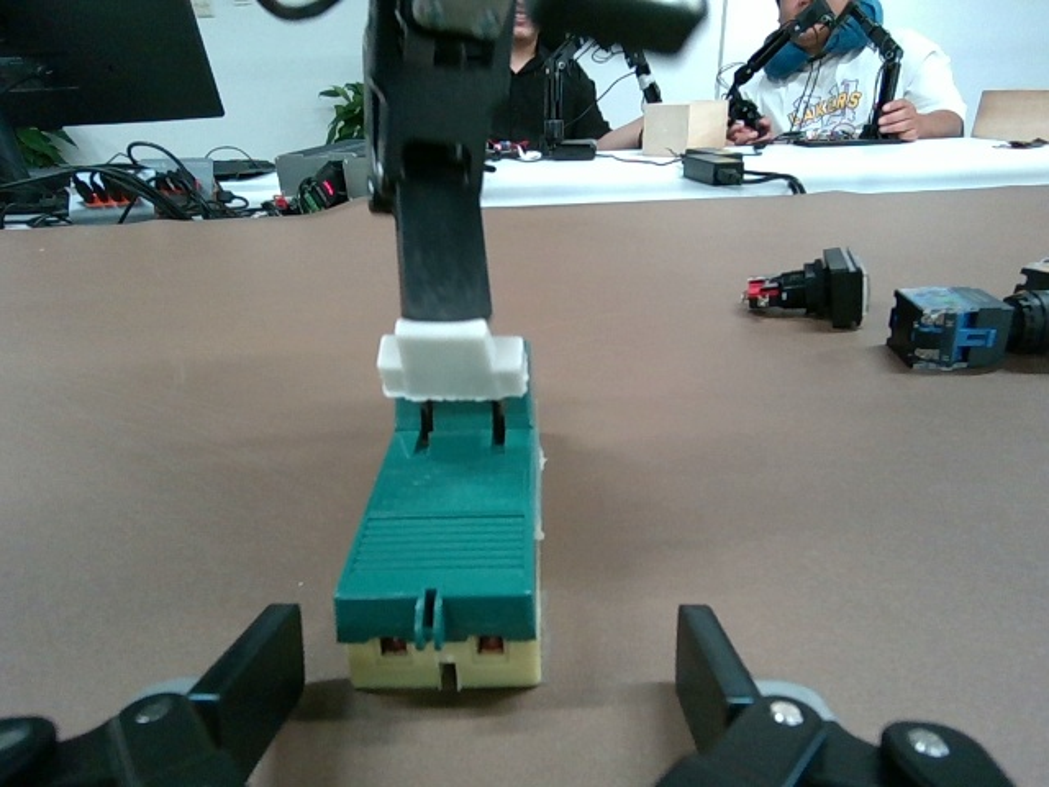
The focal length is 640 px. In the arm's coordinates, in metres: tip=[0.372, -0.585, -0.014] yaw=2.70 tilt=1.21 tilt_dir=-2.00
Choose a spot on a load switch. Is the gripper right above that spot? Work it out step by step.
Load switch: pixel (440, 551)
Where the gripper would land: (489, 640)
Gap right in the picture ≈ -0.008 m
Gap up in the picture ≈ -0.007 m (measured parallel to the ground, though from here the point appears above the landing spot)
Picture right, in the arm's axes = (cos(yaw), sin(yaw)) = (cos(2.70), sin(2.70)) = (-0.904, 0.427)
Picture up, in the arm's axes = (-sin(yaw), cos(yaw)) = (-0.427, -0.904)
Move = gap right * picture right + gap up * picture up = -0.008 * (-0.904, 0.427) + (-0.007) * (-0.427, -0.904) = (0.010, 0.003) m
Target = tip + move = (0.372, -0.585) + (0.010, 0.003) = (0.382, -0.582) m
Length of the move = sqrt(0.010^2 + 0.003^2) = 0.010 m
Lined up (within 0.02 m)? 0.010 < 0.02, so yes
